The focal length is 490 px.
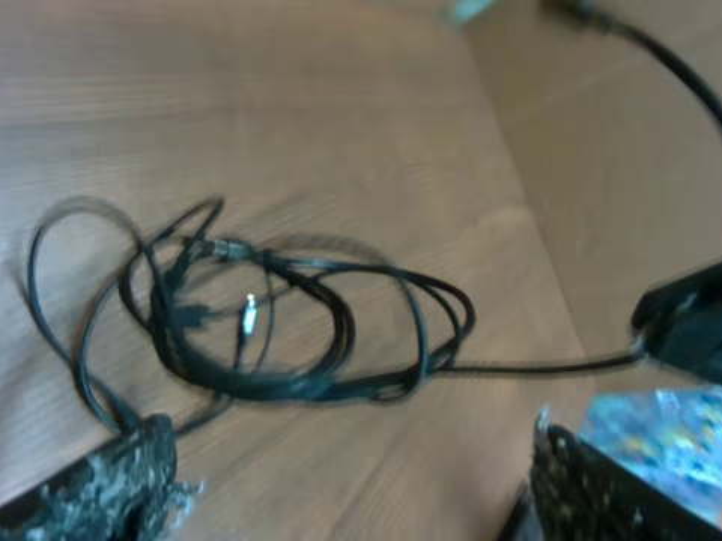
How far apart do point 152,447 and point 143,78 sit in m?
0.41

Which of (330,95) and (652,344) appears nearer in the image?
(652,344)

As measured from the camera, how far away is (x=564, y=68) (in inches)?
35.05

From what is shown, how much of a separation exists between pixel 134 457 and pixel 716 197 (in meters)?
0.98

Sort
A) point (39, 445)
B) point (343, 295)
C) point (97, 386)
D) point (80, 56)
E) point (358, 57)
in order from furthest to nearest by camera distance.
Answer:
point (358, 57) → point (343, 295) → point (80, 56) → point (97, 386) → point (39, 445)

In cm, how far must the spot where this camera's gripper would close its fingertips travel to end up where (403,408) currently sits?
47.5

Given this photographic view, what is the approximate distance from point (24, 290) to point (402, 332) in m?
0.39

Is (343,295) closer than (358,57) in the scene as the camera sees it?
Yes

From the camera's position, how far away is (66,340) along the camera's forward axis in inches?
12.59

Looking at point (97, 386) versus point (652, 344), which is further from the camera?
point (97, 386)

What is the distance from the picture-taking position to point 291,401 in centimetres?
43.8

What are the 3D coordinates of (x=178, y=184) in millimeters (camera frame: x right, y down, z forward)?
(-154, -73, 411)

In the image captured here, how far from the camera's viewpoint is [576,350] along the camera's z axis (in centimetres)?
99.0

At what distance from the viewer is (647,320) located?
13.8 centimetres

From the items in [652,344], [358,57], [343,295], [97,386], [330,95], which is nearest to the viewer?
[652,344]

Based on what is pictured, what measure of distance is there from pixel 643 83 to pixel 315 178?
0.64 metres

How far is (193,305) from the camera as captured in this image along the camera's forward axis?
393 mm

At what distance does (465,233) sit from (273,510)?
1.637ft

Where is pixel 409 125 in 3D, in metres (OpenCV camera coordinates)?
(0.072, -0.213, 0.716)

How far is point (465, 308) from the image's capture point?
703 mm

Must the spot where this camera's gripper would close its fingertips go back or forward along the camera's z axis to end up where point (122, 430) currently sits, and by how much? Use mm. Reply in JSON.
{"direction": "forward", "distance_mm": 236}

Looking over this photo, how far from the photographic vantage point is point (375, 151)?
2.090ft

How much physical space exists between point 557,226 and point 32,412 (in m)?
0.92

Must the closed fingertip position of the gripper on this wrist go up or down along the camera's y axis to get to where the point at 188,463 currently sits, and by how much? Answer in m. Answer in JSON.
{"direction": "down", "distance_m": 0.108}

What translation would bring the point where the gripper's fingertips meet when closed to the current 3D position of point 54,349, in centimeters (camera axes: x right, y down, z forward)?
(-19.7, 1.7, 21.8)

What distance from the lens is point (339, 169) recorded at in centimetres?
57.3

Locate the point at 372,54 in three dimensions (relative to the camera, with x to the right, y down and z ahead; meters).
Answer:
(0.016, -0.306, 0.691)
